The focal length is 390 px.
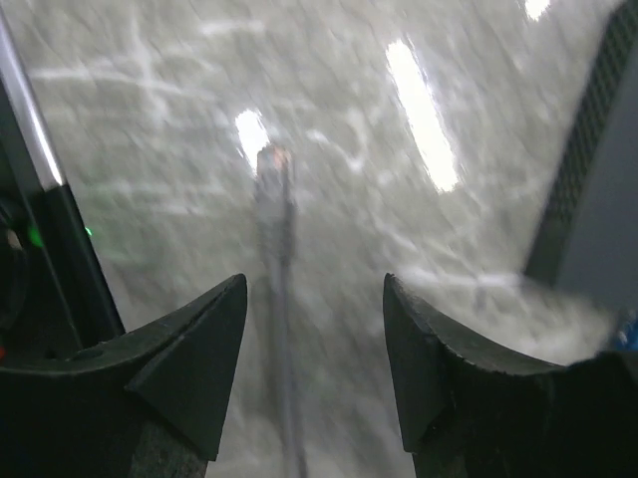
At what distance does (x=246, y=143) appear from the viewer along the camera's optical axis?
15.6 cm

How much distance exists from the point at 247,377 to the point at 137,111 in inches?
4.73

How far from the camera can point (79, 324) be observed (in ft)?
0.53

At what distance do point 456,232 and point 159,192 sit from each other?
0.395 ft

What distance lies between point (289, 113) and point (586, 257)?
114 millimetres

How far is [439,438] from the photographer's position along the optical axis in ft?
0.24

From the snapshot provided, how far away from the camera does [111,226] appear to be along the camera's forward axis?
167 millimetres

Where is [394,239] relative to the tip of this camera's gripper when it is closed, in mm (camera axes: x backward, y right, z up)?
(-2, 31, 17)

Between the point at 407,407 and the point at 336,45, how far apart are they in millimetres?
128

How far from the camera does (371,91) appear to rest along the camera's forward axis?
0.488ft

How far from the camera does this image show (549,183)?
143 mm

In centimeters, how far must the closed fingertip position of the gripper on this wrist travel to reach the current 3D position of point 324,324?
1.9

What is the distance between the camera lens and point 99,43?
0.16m

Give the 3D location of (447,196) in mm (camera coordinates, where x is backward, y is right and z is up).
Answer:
(-148, 45, 15)

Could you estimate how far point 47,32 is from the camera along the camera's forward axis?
0.16 metres

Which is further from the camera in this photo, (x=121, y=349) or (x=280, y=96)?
(x=280, y=96)

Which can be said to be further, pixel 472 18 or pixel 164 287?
pixel 164 287

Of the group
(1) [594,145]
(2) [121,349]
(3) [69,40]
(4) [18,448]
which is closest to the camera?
(4) [18,448]

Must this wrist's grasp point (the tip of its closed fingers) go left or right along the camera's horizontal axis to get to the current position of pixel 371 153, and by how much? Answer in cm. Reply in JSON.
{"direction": "right", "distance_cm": 2.2}

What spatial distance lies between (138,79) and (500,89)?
0.469 ft

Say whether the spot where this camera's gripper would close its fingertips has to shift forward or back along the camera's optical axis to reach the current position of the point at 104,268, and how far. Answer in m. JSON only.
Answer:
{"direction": "forward", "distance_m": 0.019}

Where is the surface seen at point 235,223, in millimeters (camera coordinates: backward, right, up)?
(-159, -37, 5)

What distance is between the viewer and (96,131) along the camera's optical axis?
0.16 meters

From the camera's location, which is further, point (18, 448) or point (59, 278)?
point (59, 278)

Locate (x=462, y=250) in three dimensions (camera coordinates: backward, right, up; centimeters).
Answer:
(-14.9, 5.1, -0.5)

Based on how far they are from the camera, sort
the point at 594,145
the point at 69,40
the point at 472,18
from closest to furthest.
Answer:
the point at 594,145 < the point at 472,18 < the point at 69,40

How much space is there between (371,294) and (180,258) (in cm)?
8.0
